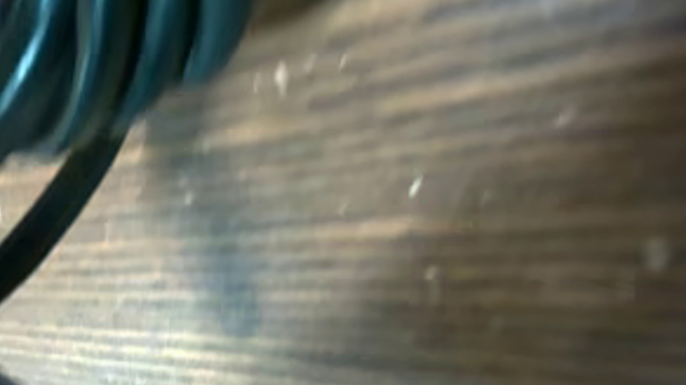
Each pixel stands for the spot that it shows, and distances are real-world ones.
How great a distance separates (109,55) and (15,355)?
117mm

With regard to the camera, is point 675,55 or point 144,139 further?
point 144,139

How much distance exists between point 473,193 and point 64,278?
0.079 m

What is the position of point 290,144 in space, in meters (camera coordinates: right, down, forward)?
(-0.006, -0.005, 0.087)

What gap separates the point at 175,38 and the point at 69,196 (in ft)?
0.137

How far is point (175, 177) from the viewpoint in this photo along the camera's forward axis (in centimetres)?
10.0

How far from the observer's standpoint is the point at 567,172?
7.3 cm

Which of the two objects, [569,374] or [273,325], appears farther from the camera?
[273,325]

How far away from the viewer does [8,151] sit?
0.071 metres

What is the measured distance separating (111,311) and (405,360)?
5.5 cm

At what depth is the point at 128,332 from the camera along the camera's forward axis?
0.407 ft

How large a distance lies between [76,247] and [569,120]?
0.081 metres

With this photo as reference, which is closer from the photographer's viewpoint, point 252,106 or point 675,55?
point 675,55

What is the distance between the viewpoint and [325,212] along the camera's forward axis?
0.293 feet

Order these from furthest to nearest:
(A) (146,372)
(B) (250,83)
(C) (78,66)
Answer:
(A) (146,372)
(B) (250,83)
(C) (78,66)

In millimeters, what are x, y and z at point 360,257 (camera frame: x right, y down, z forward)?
(2, 7, 90)

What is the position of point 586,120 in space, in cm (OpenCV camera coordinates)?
(2.0, -0.6, 7.0)

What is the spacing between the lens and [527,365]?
3.33 inches

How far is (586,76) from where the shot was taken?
0.068 metres

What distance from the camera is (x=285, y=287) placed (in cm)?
9.9

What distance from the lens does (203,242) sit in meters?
0.103

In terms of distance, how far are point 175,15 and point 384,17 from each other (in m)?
0.022

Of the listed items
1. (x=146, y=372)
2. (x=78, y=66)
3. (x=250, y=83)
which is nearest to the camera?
(x=78, y=66)
